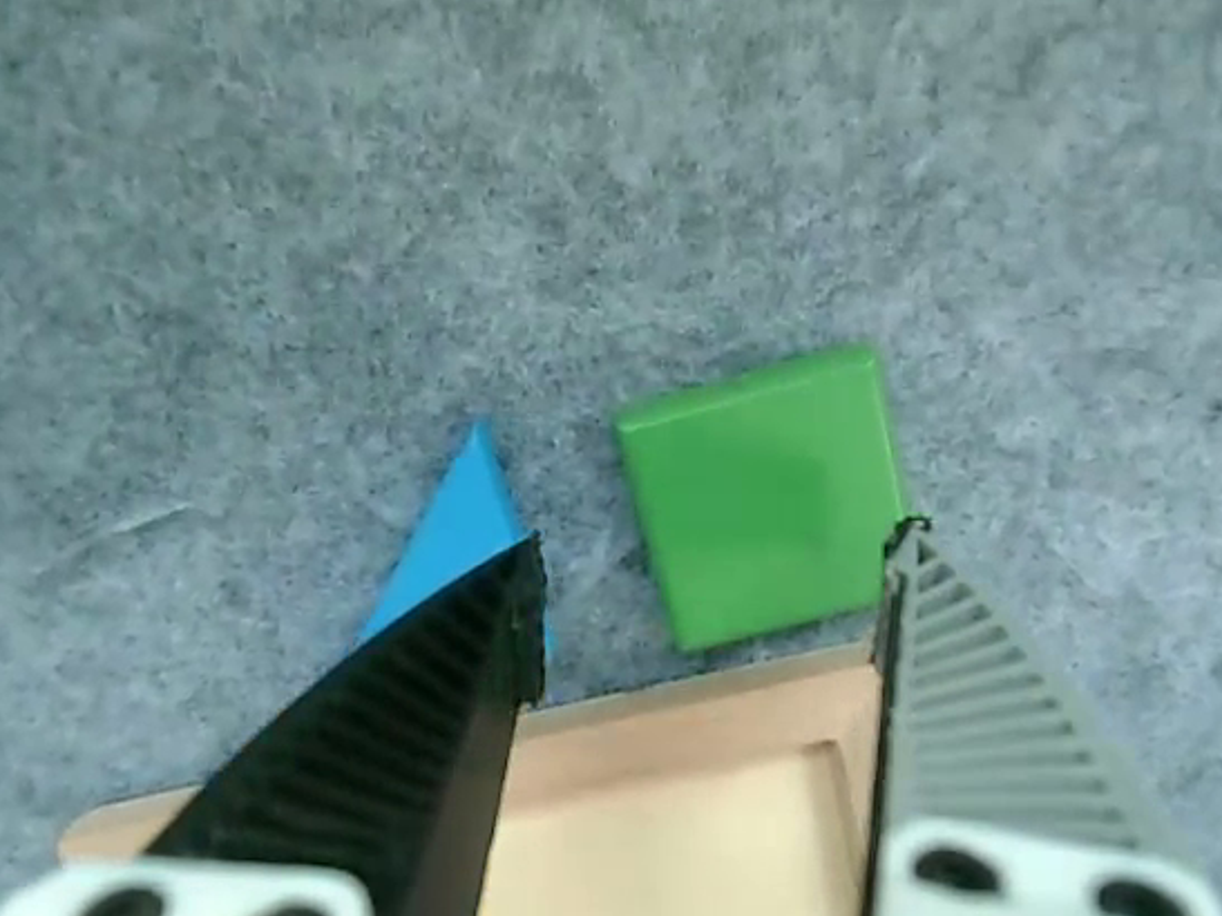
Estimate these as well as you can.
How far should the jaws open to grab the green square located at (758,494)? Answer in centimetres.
3.5
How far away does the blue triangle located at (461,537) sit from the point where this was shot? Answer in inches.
5.4
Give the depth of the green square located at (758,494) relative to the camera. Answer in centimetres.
13.4
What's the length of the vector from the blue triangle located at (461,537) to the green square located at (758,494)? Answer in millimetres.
40
